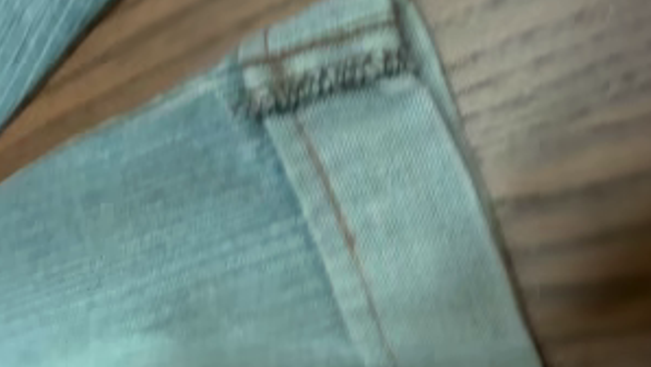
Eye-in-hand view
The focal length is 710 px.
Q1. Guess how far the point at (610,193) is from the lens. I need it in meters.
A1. 0.140

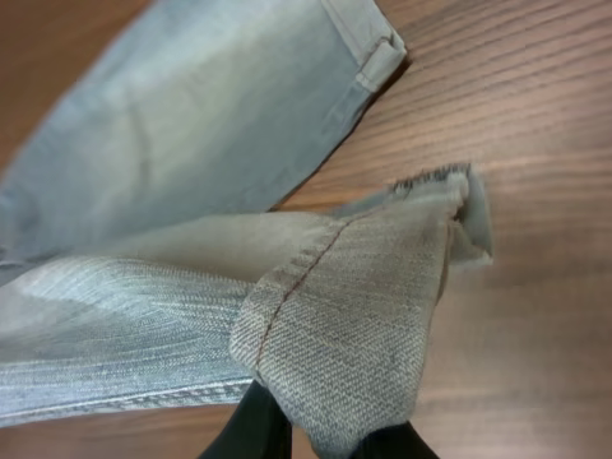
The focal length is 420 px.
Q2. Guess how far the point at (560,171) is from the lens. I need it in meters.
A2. 0.267

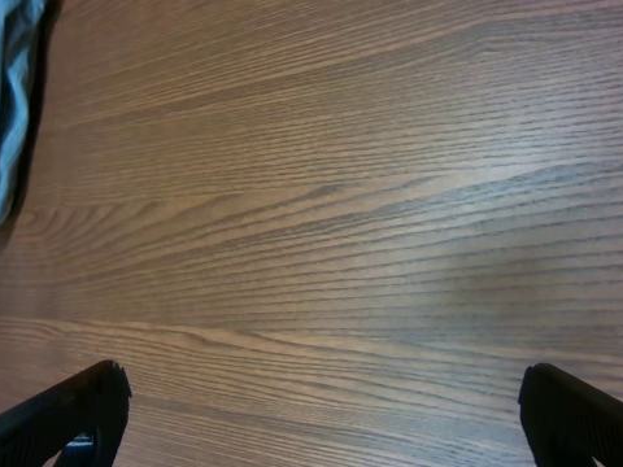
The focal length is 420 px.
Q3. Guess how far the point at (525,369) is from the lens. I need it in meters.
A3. 0.276

